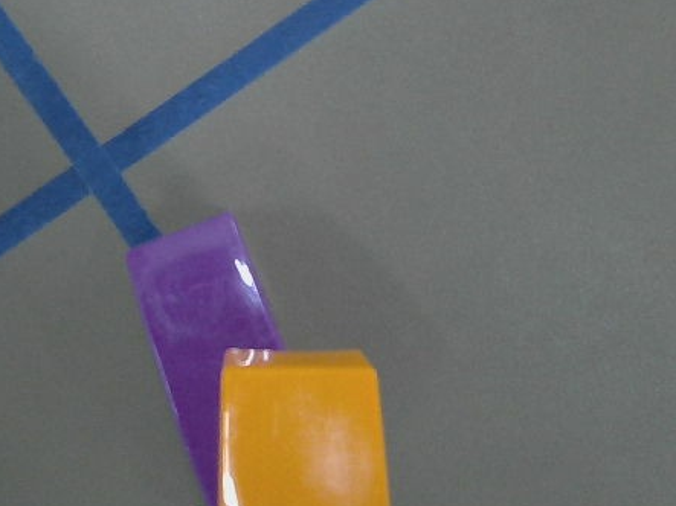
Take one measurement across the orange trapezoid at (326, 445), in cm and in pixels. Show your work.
True span: about 3.1 cm
Edges: (220, 445), (385, 445)
Span in the image = 385 - 220 = 165 px
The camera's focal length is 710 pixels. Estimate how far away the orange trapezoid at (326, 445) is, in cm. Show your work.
Depth = focal length * true span / span in the image = 710 * 3.1 / 165 = 13.3 cm
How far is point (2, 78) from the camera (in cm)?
21.0
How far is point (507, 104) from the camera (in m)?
0.208
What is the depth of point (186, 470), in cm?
20.6
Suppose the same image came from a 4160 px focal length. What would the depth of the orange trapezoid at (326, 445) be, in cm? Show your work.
Depth = focal length * true span / span in the image = 4160 * 3.1 / 165 = 78.2 cm
